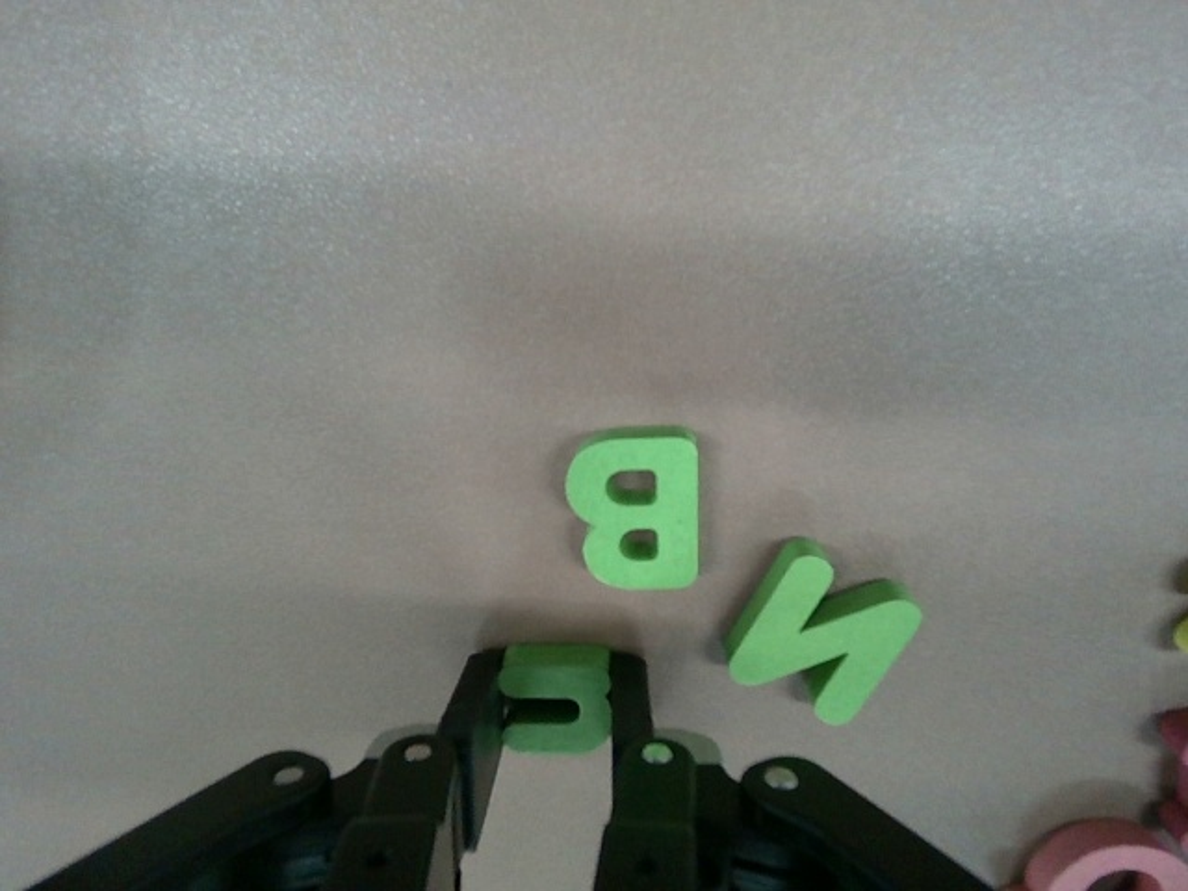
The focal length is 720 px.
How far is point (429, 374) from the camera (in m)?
0.14
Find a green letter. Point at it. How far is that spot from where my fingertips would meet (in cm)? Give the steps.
Where the fingertips would meet: pixel (554, 725), depth: about 16.4 cm
Green letter: pixel (641, 539), depth: about 14.5 cm
Ahead = object depth - fingertip depth = 14.5 - 16.4 = -1.9 cm
Right of the fingertips: about 1.9 cm
Down from the fingertips: about -4.5 cm
Total distance = sqrt(ahead^2 + right^2 + down^2) = sqrt((-1.9)^2 + 1.9^2 + (-4.5)^2) = 5.2 cm
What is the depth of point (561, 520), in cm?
14.7
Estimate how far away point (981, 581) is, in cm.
14.7
